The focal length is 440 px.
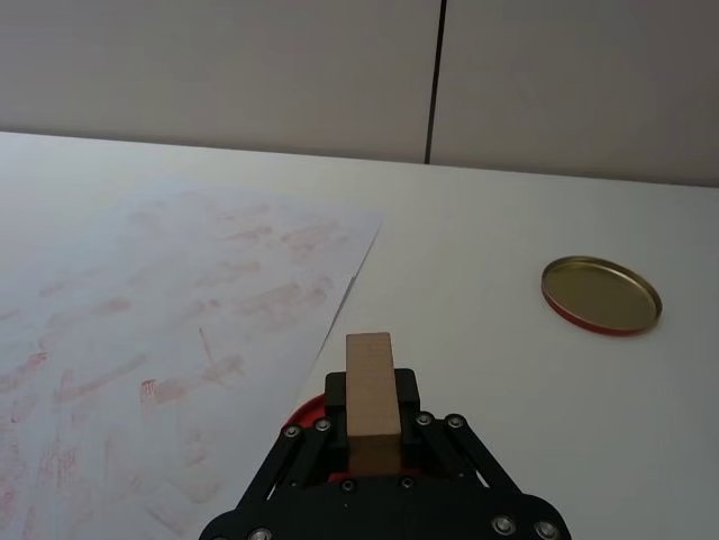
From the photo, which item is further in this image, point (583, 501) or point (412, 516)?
point (583, 501)

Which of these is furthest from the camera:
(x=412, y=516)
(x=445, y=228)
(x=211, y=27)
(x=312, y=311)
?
(x=211, y=27)

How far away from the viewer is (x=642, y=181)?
0.395m

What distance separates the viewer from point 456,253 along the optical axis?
11.85 inches

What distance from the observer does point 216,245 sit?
30.2 cm

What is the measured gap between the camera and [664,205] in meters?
0.360

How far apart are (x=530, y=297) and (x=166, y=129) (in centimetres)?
36.0

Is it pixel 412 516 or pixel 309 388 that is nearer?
pixel 412 516

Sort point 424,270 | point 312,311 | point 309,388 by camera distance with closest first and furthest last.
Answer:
point 309,388 → point 312,311 → point 424,270

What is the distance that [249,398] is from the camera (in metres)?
0.209

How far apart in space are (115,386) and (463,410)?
16.7 centimetres

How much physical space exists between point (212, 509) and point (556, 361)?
17.7 centimetres

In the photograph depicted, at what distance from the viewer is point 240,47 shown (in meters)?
0.367

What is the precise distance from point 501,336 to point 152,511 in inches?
7.22

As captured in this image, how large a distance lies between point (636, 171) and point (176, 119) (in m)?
0.422

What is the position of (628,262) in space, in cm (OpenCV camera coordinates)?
(18.3, -0.5, 29.8)

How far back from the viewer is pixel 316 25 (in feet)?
1.142

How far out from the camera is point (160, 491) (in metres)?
0.175

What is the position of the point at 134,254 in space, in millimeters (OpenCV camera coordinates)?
(-148, -10, 292)

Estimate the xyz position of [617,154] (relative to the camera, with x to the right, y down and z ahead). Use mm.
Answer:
(226, -101, 383)

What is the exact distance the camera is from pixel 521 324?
251 millimetres

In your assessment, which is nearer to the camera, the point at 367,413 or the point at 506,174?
the point at 367,413

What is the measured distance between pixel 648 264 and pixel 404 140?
0.713 ft
